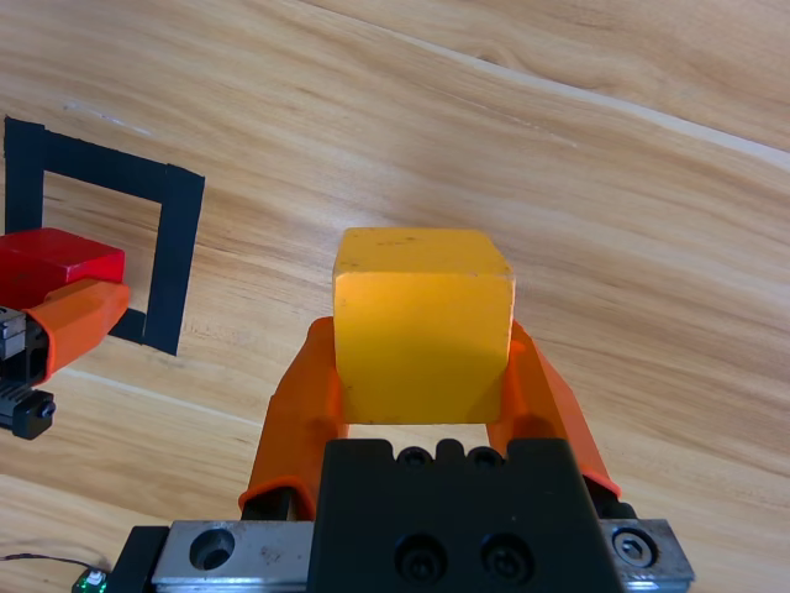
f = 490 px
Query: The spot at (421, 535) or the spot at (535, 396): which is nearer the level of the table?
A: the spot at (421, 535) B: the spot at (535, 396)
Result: B
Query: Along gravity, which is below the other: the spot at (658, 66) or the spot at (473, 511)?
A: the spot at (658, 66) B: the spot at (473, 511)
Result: A
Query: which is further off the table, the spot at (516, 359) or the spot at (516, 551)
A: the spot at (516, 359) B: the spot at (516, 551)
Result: B
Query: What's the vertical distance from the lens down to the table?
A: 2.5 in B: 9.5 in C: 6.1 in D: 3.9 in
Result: B
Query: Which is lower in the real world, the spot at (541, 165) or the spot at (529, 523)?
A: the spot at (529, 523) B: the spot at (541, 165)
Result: B
